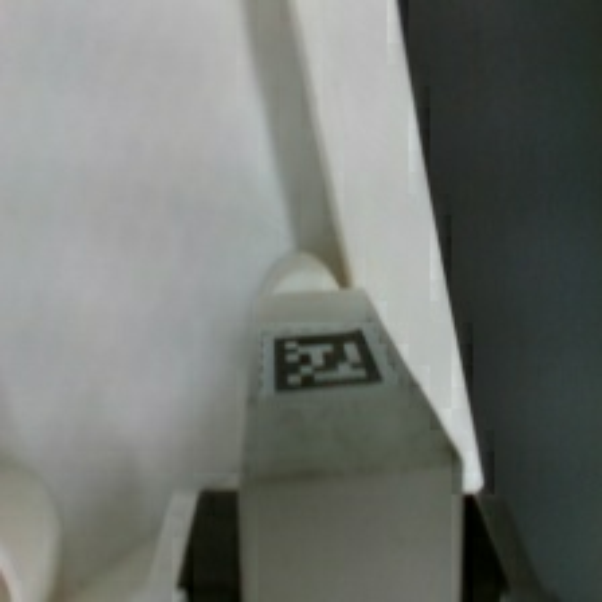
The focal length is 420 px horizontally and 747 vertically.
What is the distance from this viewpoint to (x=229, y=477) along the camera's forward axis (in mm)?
162

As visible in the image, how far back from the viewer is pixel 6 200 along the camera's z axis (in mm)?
146

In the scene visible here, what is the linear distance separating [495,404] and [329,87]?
0.101 metres

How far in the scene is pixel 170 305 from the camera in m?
0.154

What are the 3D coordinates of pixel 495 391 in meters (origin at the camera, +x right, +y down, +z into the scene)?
(0.076, 0.021, 0.169)

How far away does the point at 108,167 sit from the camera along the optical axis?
5.79 inches

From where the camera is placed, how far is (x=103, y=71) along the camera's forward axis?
0.143 metres

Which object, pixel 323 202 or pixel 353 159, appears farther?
pixel 323 202

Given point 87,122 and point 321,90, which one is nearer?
point 321,90

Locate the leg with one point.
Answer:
(329,404)

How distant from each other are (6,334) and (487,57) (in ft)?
0.595

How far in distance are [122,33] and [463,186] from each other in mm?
124

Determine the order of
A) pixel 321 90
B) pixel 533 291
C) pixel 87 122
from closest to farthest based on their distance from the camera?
pixel 321 90, pixel 87 122, pixel 533 291

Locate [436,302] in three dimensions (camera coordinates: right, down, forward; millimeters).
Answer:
(41, 1, 134)

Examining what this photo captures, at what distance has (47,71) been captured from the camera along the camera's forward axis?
0.142 m

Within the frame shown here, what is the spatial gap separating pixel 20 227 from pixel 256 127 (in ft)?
0.275

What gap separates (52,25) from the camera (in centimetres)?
14.1

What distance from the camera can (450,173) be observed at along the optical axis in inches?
6.24

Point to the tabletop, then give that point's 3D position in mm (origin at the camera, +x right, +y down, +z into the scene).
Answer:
(135, 243), at (-60, -11, 150)
